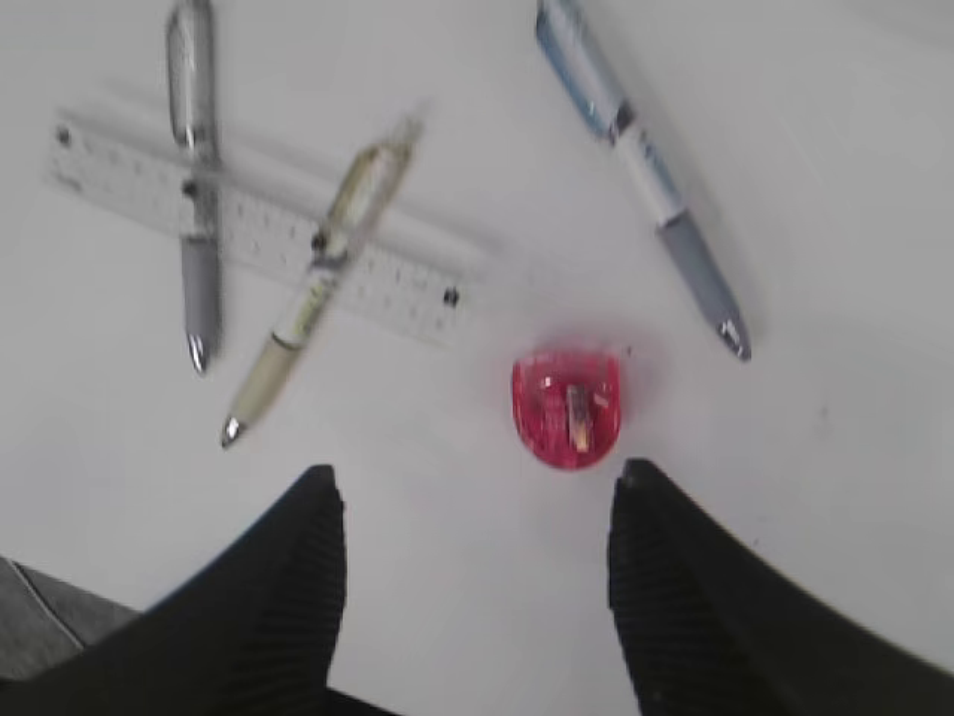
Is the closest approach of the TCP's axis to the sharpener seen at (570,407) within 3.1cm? nope
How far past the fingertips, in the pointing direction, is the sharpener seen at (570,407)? Still 11.5cm.
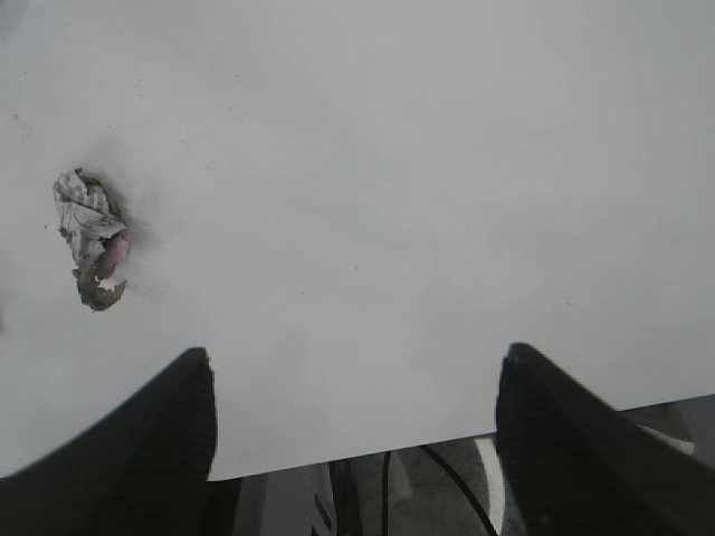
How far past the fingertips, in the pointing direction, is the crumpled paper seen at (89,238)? Still 15.2cm.
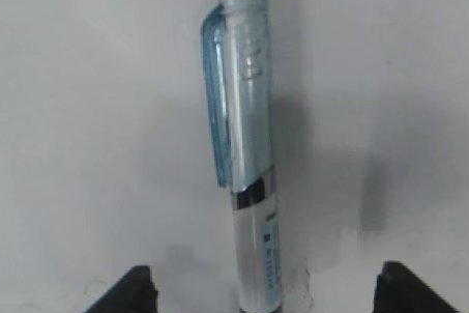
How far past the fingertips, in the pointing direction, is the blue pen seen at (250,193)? Still 1.3cm.
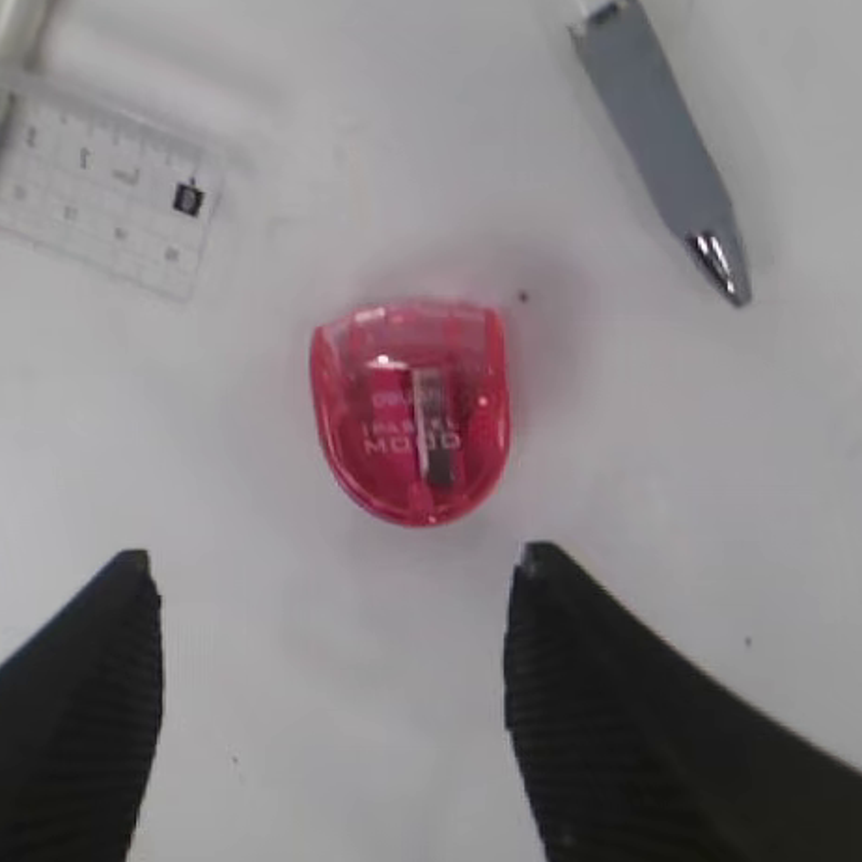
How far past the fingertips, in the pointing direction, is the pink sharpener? Still 5.2cm.
